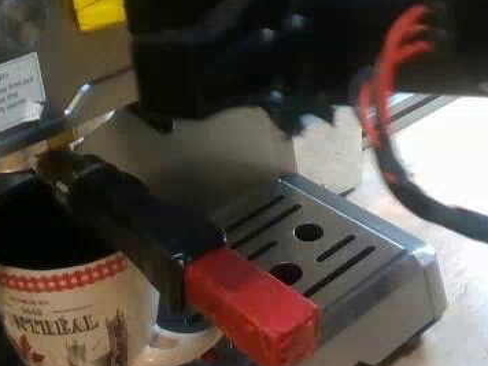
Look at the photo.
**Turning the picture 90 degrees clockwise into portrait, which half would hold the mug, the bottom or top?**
Top

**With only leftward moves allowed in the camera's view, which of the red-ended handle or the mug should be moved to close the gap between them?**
The red-ended handle

